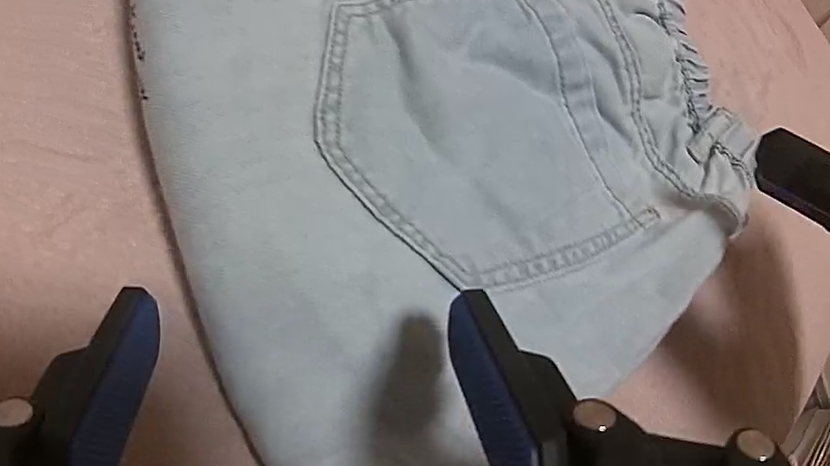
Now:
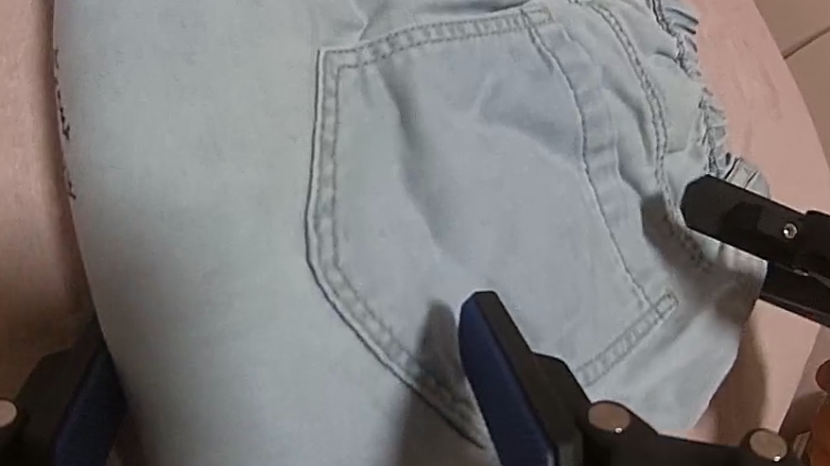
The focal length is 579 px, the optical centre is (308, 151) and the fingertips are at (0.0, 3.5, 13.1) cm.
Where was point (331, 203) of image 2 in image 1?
[336, 104]
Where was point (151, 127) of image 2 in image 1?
[197, 58]
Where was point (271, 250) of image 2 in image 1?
[287, 131]
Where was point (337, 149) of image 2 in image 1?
[344, 70]
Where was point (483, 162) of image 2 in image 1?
[469, 88]
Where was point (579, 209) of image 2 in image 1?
[556, 130]
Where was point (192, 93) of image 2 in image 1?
[230, 31]
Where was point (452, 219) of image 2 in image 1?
[442, 129]
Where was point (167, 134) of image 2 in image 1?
[212, 58]
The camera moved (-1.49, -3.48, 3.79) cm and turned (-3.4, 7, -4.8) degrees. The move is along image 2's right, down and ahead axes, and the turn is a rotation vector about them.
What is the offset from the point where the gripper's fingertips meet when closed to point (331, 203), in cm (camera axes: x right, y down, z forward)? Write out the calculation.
Match in image 1: (336, 104)
Lens distortion: small
Corrected for the turn = (336, 104) rotated by (3.4, -7, 4.8) degrees = (270, 69)
Disparity in y = 69 − 203 = -134 px
Pixels from centre = 69 − 151 = -82 px
Depth = (focal length × move down − pixels from centre × move ahead) / disparity = (579 × (-3.48) − (-82) × 3.79) / (-134) = (-2014.92 − (-310.78)) / (-134) = -1704.14 / (-134) = 12.7 cm
Right of the camera = (x − centre x) × depth / focal length = (331 − 308) × 12.7 / 579 = 0.5 cm
Down from the camera = (y − centre y) × depth / focal length = (203 − 151) × 12.7 / 579 = 1.1 cm
From the fingertips = (right, down, depth) − fingertips = (0.5, 1.1, 12.7) − (0.0, 3.5, 13.1) = (0.5, -2.4, -0.4) cm
Between the fingers? no
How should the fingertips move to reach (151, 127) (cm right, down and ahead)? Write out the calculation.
Match in image 1: (197, 58)
Lens distortion: small
Corrected for the turn = (197, 58) rotated by (3.4, -7, 4.8) degrees = (130, 6)
Disparity in y = 6 − 127 = -121 px
Pixels from centre = 6 − 151 = -145 px
Depth = (focal length × move down − pixels from centre × move ahead) / disparity = (579 × (-3.48) − (-145) × 3.79) / (-121) = (-2014.92 − (-549.55)) / (-121) = -1465.37 / (-121) = 12.1 cm
Right of the camera = (x − centre x) × depth / focal length = (151 − 308) × 12.1 / 579 = -3.3 cm
Down from the camera = (y − centre y) × depth / focal length = (127 − 151) × 12.1 / 579 = -0.5 cm
From the fingertips = (right, down, depth) − fingertips = (-3.3, -0.5, 12.1) − (0.0, 3.5, 13.1) = (-3.3, -4.0, -1.0) cm
Between the fingers? no
